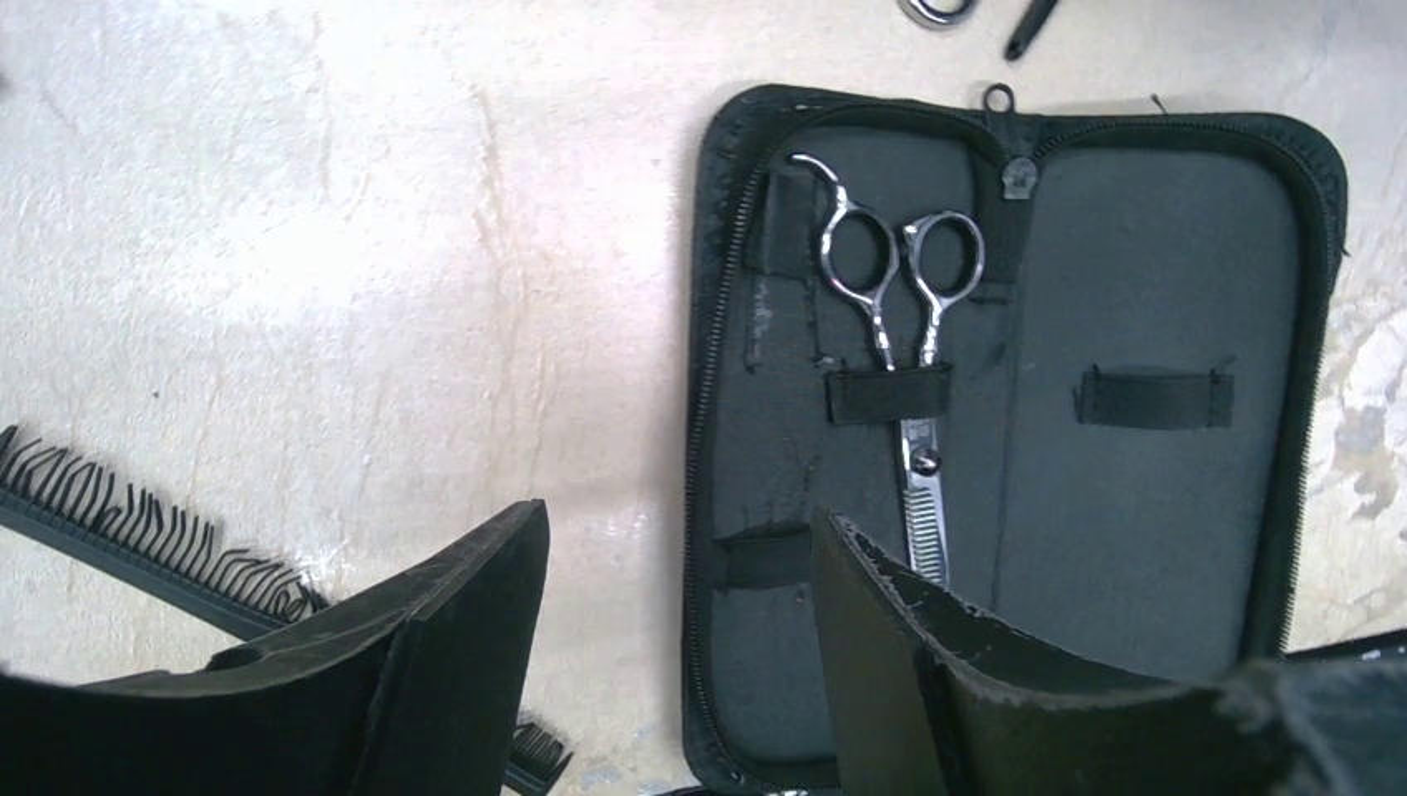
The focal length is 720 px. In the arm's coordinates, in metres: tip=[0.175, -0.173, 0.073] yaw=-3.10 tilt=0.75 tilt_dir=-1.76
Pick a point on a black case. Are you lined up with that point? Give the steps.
Black case: at (1120, 385)
Going straight down, the gripper lands at: (639, 461)
Gap right in the image: about 0.159 m
Gap up in the image: about 0.020 m
Image right, in the arm's axes = (cos(yaw), sin(yaw)) = (cos(-3.10), sin(-3.10)) = (-0.999, -0.042)
Image up, in the arm's axes = (-sin(yaw), cos(yaw)) = (0.042, -0.999)
Move = gap right * image right + gap up * image up = 0.159 * (-0.999, -0.042) + 0.020 * (0.042, -0.999) = (-0.158, -0.027) m
New position = tip + move = (0.175, -0.173) + (-0.158, -0.027) = (0.017, -0.200) m
Length of the move = sqrt((-0.158)^2 + (-0.027)^2) = 0.160 m
Lined up (within 0.02 m)? 0.160 >= 0.02, so no
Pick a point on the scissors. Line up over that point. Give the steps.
Scissors: at (921, 485)
Going straight down, the gripper lands at: (639, 461)
Gap right in the image: about 0.088 m
Gap up in the image: about -0.010 m
Image right, in the arm's axes = (cos(yaw), sin(yaw)) = (cos(-3.10), sin(-3.10)) = (-0.999, -0.042)
Image up, in the arm's axes = (-sin(yaw), cos(yaw)) = (0.042, -0.999)
Move = gap right * image right + gap up * image up = 0.088 * (-0.999, -0.042) + (-0.010) * (0.042, -0.999) = (-0.088, 0.006) m
New position = tip + move = (0.175, -0.173) + (-0.088, 0.006) = (0.087, -0.167) m
Length of the move = sqrt((-0.088)^2 + 0.006^2) = 0.088 m
Lined up before moving (within 0.02 m)? 0.088 >= 0.02, so no
